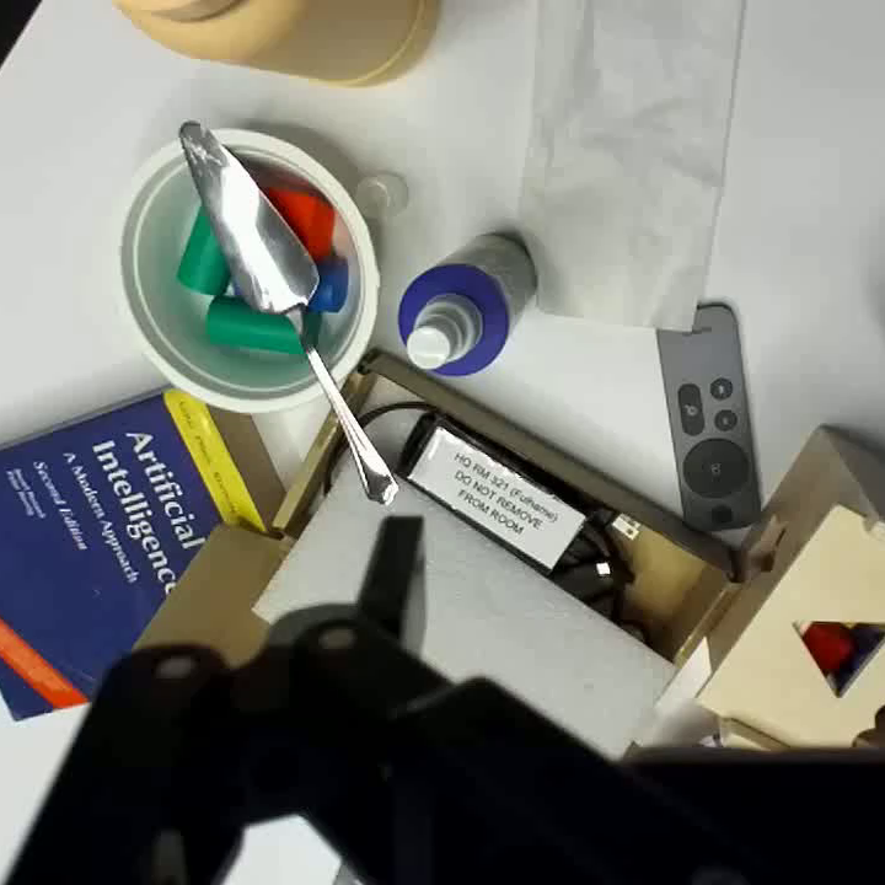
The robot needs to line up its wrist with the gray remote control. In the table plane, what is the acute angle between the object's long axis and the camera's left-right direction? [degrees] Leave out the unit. 77
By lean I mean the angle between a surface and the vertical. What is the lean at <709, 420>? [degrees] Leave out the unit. 89
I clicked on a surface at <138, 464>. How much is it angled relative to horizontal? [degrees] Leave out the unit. 1
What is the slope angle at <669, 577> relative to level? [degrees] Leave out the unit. 3
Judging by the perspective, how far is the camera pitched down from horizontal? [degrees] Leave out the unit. 68
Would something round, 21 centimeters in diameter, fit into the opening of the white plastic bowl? no
